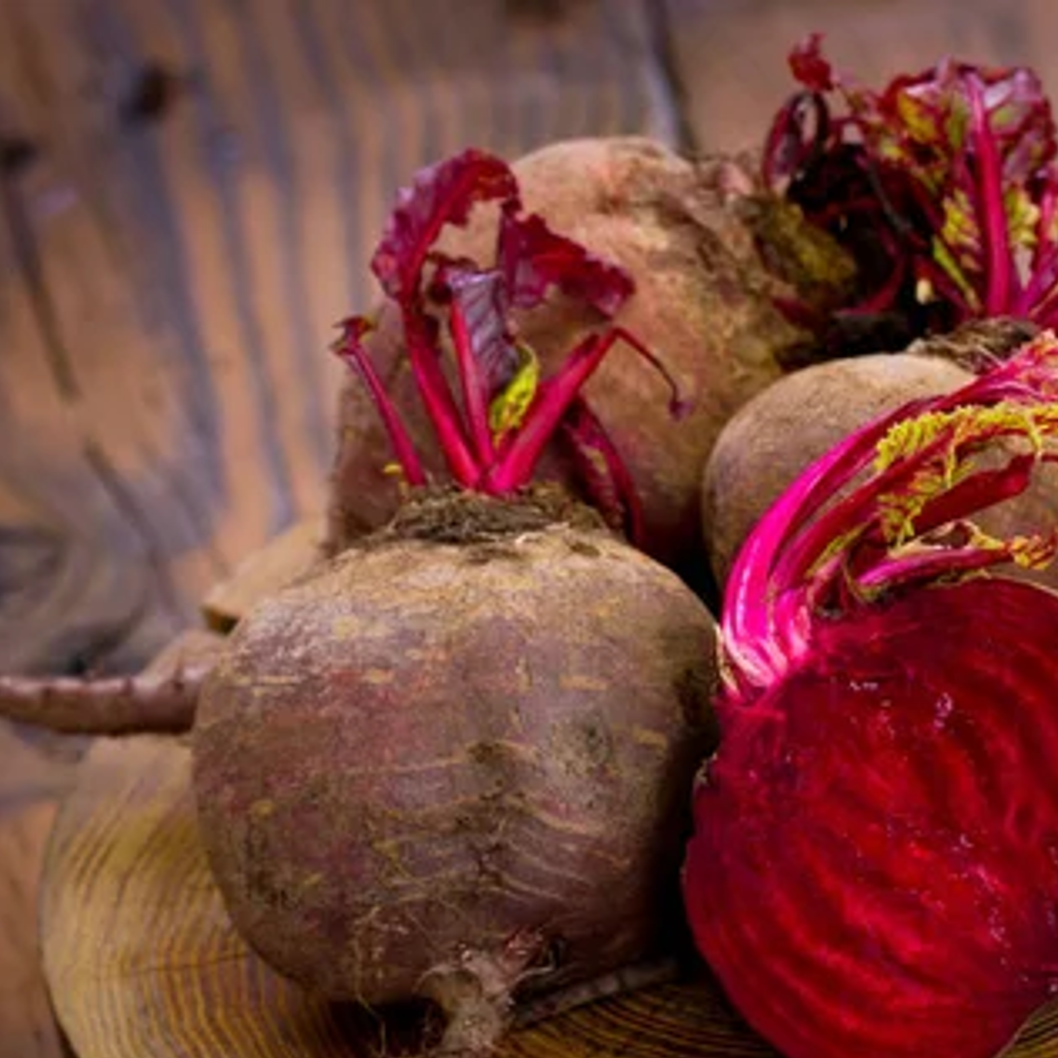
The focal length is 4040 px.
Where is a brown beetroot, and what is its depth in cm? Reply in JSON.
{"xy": [677, 306], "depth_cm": 70.7}
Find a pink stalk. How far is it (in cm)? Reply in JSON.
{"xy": [905, 467], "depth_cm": 61.7}
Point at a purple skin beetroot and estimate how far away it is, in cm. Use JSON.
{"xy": [932, 741], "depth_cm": 60.4}
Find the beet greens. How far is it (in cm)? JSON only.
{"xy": [999, 189], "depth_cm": 69.7}
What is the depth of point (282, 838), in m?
0.618
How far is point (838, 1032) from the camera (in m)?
0.610
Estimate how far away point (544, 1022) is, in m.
0.643
